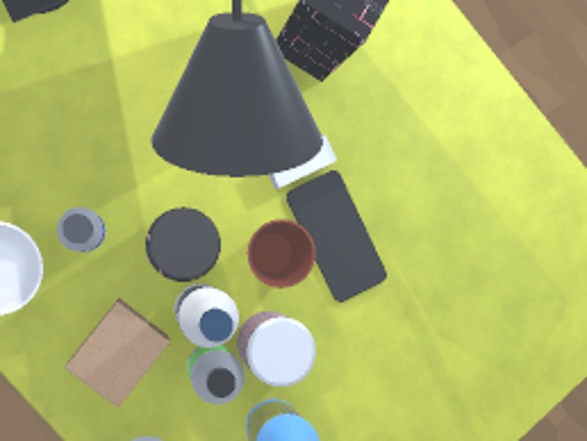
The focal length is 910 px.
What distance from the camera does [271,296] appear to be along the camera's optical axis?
106.8cm

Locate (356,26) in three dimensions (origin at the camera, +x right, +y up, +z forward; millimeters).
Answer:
(59, 183, 877)

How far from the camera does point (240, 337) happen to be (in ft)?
3.38

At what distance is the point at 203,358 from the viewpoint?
3.148 feet

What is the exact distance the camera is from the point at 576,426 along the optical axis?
205.8 cm

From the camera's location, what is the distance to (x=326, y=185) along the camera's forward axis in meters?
1.07

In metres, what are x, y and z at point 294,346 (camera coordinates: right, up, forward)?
(0.001, -0.134, 0.960)

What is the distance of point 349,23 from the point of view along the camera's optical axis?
2.874 ft

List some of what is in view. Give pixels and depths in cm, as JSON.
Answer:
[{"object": "jar", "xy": [183, 244], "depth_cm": 94.5}, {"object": "bottle", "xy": [215, 373], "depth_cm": 92.4}]

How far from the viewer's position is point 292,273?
1.03 metres

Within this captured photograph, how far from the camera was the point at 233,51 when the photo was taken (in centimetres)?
63.4
